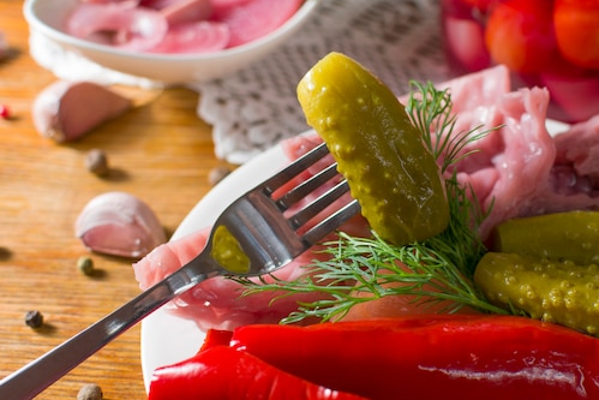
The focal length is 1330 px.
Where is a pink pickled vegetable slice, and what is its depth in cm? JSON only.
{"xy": [119, 24], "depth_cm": 54.5}
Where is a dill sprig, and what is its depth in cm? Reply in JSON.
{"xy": [406, 262], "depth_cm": 40.0}
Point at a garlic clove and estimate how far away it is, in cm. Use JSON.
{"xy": [75, 108], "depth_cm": 51.7}
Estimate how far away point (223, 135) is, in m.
0.52
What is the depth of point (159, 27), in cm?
53.7
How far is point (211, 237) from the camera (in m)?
0.41
